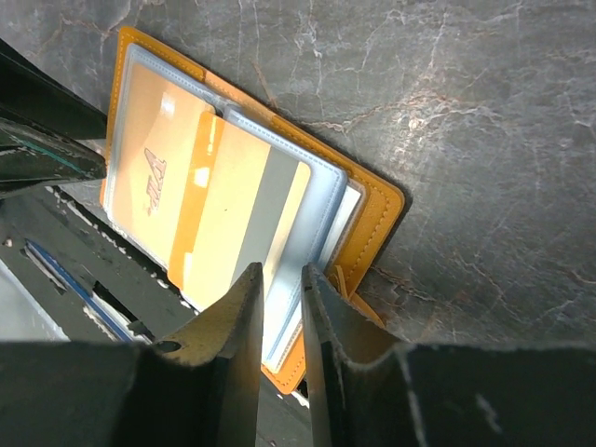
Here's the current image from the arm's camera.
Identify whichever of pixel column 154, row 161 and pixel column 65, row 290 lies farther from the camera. My answer is pixel column 65, row 290.
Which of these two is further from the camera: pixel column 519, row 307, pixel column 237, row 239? Pixel column 237, row 239.
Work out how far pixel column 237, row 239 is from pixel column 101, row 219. That's roughly 13.4 cm.
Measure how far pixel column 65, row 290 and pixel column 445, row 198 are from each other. 28.4 cm
